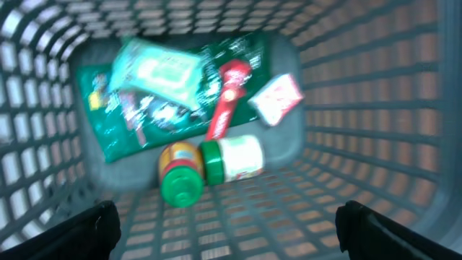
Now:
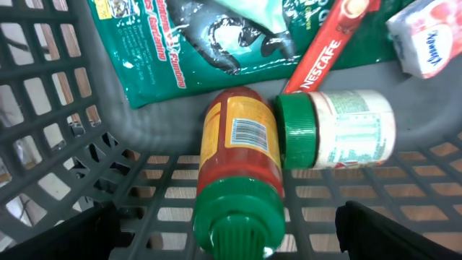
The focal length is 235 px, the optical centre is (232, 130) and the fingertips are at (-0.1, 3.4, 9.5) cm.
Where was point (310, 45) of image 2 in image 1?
[213, 115]
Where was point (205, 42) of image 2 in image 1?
[156, 117]
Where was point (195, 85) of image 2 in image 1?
[150, 142]
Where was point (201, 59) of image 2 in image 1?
[154, 127]
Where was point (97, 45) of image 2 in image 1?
[85, 125]
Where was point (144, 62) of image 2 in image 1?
[118, 132]
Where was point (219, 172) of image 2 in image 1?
[170, 166]
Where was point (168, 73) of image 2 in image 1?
[133, 136]
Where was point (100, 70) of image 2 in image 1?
[86, 140]
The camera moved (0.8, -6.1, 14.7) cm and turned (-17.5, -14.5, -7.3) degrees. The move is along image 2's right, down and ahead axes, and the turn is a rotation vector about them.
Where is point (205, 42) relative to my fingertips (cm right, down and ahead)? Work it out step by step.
Same point in image 1: (156, 117)
Lens distortion: small
With the camera's turn undone = (156, 117) rotated by (17.5, 14.5, 7.3) degrees = (222, 37)
Parallax in x = 222 − 205 = 17 px
Pixels from centre = 222 − 232 = -10 px
Depth = (focal length × move right − pixels from centre × move ahead) ÷ parallax = (235 × 0.8 − (-10) × 14.7) ÷ 17 = (188 − (-147)) ÷ 17 = 335 ÷ 17 = 19.7 cm
Right of the camera = (x − centre x) × depth ÷ focal length = (205 − 232) × 19.7 ÷ 235 = -2.3 cm
Down from the camera = (y − centre y) × depth ÷ focal length = (42 − 130) × 19.7 ÷ 235 = -7.4 cm
Offset = (right, down, depth) − fingertips = (-2.3, -7.4, 19.7) − (-0.1, 3.4, 9.5) = (-2.2, -10.8, 10.2) cm
Is that point where the fingertips would close? no
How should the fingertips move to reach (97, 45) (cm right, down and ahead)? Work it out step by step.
Same point in image 1: (85, 125)
Lens distortion: small
With the camera's turn undone = (85, 125) rotated by (17.5, 14.5, 7.3) degrees = (158, 41)
Parallax in x = 158 − 97 = 61 px
Pixels from centre = 158 − 232 = -74 px
Depth = (focal length × move right − pixels from centre × move ahead) ÷ parallax = (235 × 0.8 − (-74) × 14.7) ÷ 61 = (188 − (-1087.8)) ÷ 61 = 1275.8 ÷ 61 = 20.9 cm
Right of the camera ≈ -12.1 cm
Down from the camera ≈ -7.7 cm
Offset = (right, down, depth) − fingertips = (-12.1, -7.7, 20.9) − (-0.1, 3.4, 9.5) = (-12.0, -11.1, 11.4) cm
Is that point where the fingertips would close? no
